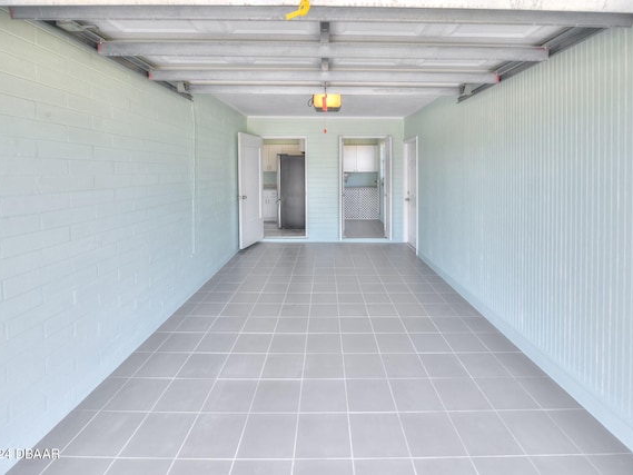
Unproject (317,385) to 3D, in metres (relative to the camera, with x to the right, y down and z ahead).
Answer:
(0.01, 0.93, 2.79)

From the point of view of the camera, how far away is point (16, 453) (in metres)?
2.06

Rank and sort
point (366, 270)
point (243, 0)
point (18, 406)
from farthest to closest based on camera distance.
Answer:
point (366, 270) > point (18, 406) > point (243, 0)

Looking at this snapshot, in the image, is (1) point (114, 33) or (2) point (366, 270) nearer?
(1) point (114, 33)

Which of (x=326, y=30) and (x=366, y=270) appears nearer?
(x=326, y=30)

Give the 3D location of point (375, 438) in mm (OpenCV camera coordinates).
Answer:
(296, 1011, 2214)

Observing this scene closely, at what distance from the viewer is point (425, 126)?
6.55 m

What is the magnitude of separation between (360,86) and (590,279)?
2717mm

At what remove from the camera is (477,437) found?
221 cm

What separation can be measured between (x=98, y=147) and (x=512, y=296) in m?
3.20

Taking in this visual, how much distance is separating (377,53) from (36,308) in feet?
8.07

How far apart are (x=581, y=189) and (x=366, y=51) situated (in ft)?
5.14

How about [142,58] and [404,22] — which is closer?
[404,22]

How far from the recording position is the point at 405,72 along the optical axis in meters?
3.67

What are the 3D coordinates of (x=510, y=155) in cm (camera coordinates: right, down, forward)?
(156, -66, 352)

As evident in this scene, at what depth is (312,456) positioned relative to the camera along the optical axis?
208cm

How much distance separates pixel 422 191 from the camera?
6.77 metres

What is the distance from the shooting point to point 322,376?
2.92 m

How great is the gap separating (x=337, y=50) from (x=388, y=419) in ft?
7.40

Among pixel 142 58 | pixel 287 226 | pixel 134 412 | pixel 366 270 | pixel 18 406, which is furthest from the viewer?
pixel 287 226

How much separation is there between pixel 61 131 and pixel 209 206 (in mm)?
3312

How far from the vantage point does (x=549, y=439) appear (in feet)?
7.19

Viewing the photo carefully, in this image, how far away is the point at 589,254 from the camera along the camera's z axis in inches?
96.5
